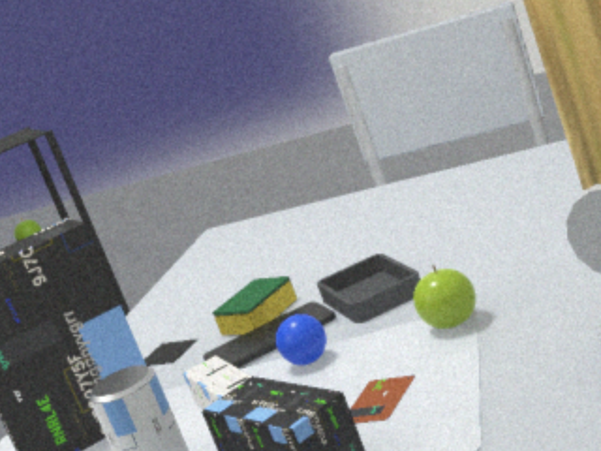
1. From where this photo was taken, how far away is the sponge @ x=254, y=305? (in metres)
1.51 meters
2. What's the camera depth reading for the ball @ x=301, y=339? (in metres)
1.33 meters
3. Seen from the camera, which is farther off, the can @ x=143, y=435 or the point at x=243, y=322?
The point at x=243, y=322
